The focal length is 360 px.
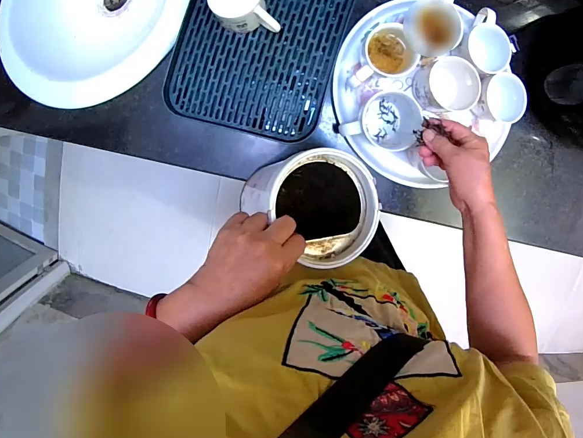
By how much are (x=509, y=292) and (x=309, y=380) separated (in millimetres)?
270

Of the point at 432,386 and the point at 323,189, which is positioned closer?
the point at 432,386

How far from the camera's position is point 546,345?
4.654 feet

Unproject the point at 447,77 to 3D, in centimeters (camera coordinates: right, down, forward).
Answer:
(21.7, -20.0, 44.1)

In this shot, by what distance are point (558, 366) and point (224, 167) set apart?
1.820 meters

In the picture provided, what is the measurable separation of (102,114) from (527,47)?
0.760 m

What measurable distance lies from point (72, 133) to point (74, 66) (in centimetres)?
12.7

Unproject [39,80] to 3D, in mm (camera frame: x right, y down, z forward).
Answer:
(-501, -255, 525)

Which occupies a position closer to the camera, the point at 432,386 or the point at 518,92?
the point at 432,386

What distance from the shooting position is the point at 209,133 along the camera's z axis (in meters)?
0.539

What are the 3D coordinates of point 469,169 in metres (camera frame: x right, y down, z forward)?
(0.202, -0.056, 0.366)

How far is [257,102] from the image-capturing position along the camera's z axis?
518 millimetres

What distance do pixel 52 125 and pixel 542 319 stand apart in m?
1.979

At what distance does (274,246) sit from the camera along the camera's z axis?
1.091ft

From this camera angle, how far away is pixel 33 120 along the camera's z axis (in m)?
0.539

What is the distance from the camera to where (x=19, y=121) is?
54.4cm

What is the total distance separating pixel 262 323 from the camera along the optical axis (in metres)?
0.290

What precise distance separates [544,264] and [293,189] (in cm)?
141.5

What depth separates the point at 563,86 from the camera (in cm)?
44.0

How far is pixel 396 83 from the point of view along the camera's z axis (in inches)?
20.25
